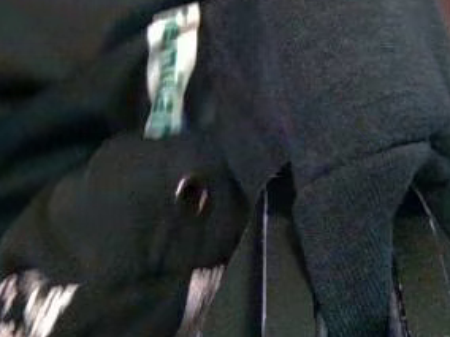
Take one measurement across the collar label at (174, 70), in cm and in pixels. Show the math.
Physical size ≈ 1.9 cm
Opposite edges: (145, 70), (191, 71)
Size in pixels = √((191 − 145)² + (71 − 70)²) = 46 px
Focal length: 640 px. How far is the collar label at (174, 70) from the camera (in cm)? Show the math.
Depth = focal length × physical size / size in pixels = 640 × 1.9 / 46 = 26.4 cm
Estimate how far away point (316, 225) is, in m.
0.075
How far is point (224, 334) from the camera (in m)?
0.070
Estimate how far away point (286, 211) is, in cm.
8.6
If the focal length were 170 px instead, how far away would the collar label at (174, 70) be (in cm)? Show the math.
Depth = focal length × physical size / size in pixels = 170 × 1.9 / 46 = 7.0 cm
